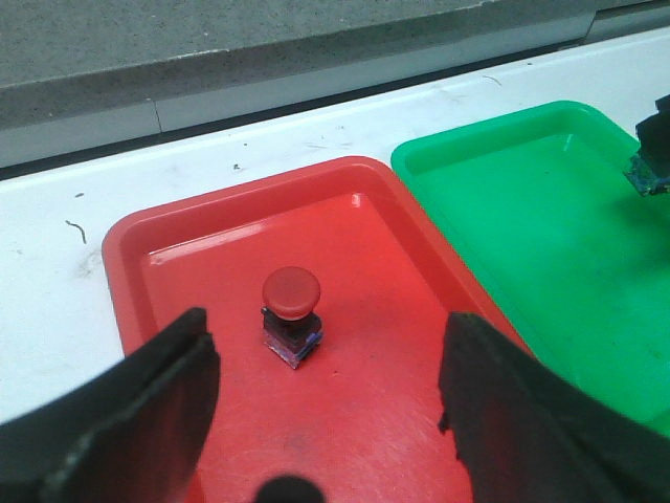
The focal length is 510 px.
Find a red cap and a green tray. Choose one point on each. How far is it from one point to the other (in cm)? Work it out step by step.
Red cap: at (291, 290), depth ≈ 33.3 cm
Green tray: at (527, 189), depth ≈ 52.1 cm
Gap in the image plane ≈ 23.6 cm
Depth gap = 52.1 - 33.3 = 18.8 cm
Total distance = √(gap in the image plane² + depth gap²) = √(23.6² + 18.8²) = 30.2 cm
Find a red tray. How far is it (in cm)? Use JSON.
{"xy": [345, 421], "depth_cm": 35.5}
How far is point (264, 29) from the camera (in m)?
0.515
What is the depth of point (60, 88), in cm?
44.8
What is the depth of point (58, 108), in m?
0.461
